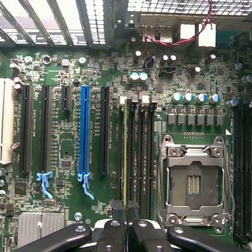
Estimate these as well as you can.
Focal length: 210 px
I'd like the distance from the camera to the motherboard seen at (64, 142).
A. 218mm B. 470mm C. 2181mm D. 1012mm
A. 218mm
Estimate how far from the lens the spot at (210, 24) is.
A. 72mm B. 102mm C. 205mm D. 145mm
C. 205mm
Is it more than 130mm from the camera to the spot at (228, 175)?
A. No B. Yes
B. Yes
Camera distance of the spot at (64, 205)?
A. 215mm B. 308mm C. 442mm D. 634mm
A. 215mm
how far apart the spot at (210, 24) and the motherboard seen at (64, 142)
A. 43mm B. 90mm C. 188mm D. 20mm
C. 188mm
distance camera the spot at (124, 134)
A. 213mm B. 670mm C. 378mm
A. 213mm
